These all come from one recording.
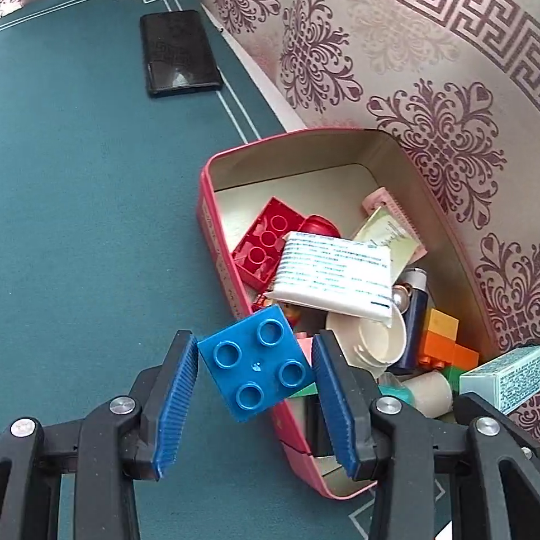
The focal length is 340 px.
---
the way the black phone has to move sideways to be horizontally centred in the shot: right.
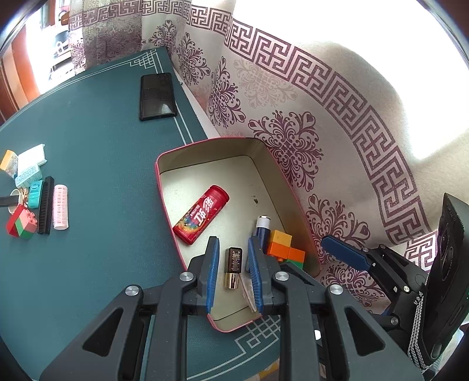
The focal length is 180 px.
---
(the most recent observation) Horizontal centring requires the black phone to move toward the right.
